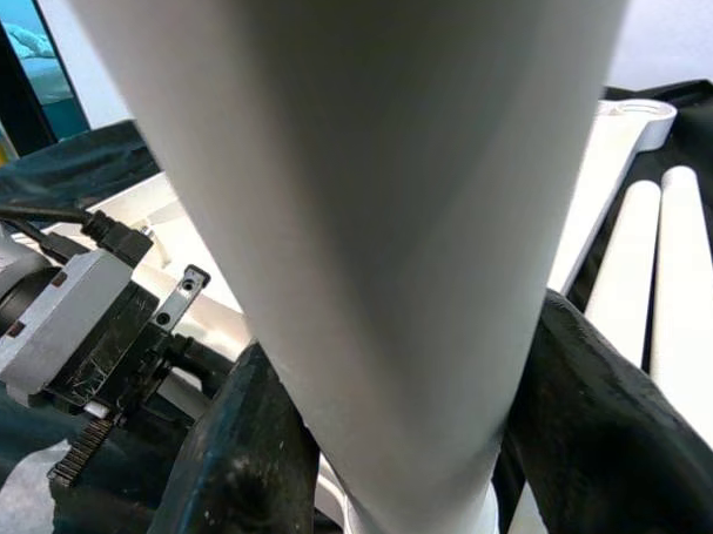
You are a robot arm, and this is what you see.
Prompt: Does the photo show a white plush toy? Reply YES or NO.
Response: NO.

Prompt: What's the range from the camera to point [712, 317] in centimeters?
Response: 23.1 centimetres.

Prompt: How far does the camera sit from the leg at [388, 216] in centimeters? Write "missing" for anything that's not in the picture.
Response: 5.3 centimetres.

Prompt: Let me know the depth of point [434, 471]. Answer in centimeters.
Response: 6.8 centimetres.

